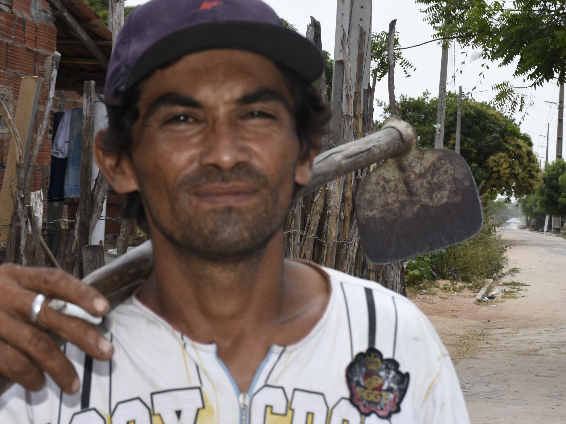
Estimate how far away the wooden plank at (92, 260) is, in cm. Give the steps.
Endpoints: (85, 245), (85, 276)
Real size ≈ 14.5 cm
Size in pixels = 276 - 245 = 31 px
Focal length ≈ 700 px
Distance from the camera = focal length * real size / size in pixels = 700 * 14.5 / 31 = 327.4 cm
